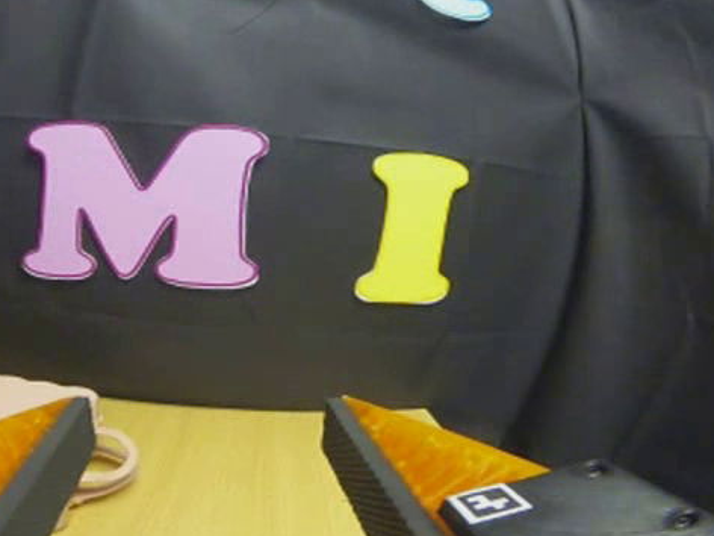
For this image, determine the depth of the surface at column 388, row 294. 0.756 meters
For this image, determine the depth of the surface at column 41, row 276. 0.581 meters
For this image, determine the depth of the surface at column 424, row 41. 0.680 meters
